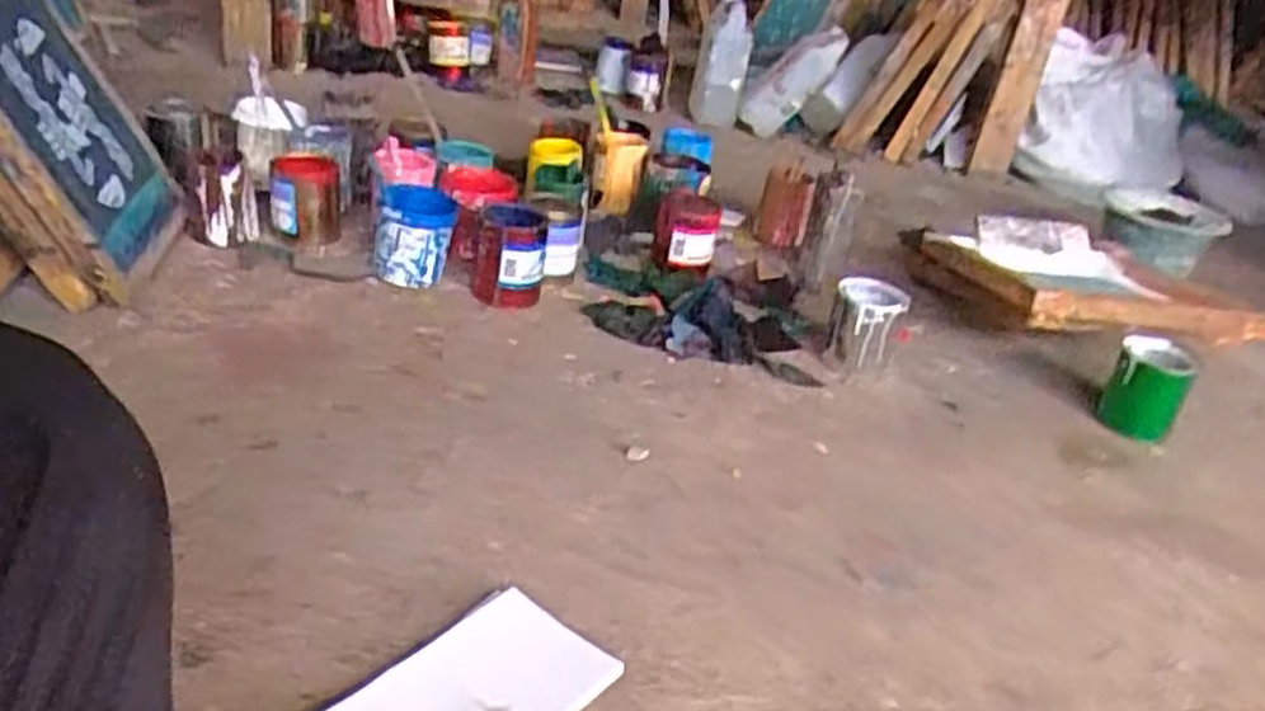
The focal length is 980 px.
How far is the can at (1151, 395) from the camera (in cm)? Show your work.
Opposite edges: (1167, 339), (1126, 437)
Physical span ≈ 15.9 cm
Span in pixels = √((1167 - 1126)² + (437 - 339)²) = 106 px
Distance = focal length · physical span / span in pixels = 980 · 15.9 / 106 = 147.0 cm
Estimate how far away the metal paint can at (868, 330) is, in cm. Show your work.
Opposite edges: (861, 276), (861, 372)
Physical span ≈ 15.0 cm
Span in pixels = 372 - 276 = 96 px
Distance = focal length · physical span / span in pixels = 980 · 15.0 / 96 = 153.1 cm
